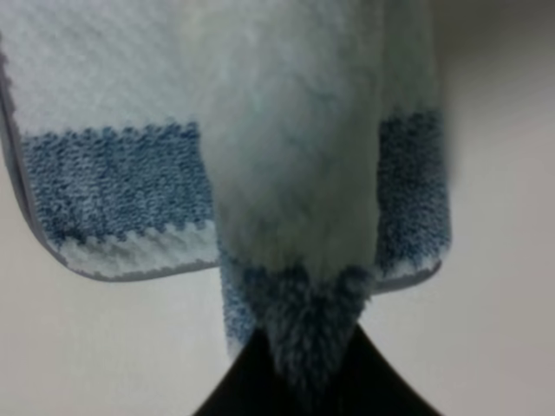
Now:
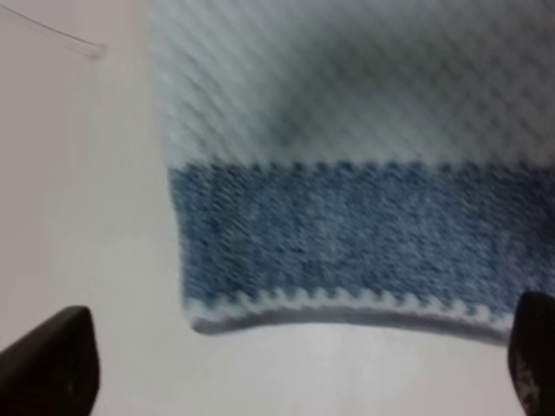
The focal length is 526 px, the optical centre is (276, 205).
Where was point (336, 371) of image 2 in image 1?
[195, 316]
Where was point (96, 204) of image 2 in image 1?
out of view
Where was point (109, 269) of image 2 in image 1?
out of view
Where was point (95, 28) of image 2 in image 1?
out of view
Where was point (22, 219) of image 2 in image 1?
out of view
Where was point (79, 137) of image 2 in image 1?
out of view
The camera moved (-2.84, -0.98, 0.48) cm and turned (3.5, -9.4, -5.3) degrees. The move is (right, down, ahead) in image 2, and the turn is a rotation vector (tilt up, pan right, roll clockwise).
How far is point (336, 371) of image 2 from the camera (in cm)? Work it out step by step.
In image 1: (195, 316)
Lens distortion: small
With the camera's turn undone = (195, 316) rotated by (-3.5, 9.4, 5.3) degrees = (270, 344)
Shift in x = 270 - 336 = -66 px
Pixels from centre = 270 - 276 = -6 px
Depth = (focal length * move right - pixels from centre * move ahead) / shift = (526 * (-2.84) - (-6) * 0.48) / (-66) = (-1493.84 - (-2.88)) / (-66) = -1490.96 / (-66) = 22.6 cm
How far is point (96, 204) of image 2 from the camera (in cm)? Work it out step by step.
In image 1: out of view, so can't triangulate
Depth by eye ~ 24.6 cm
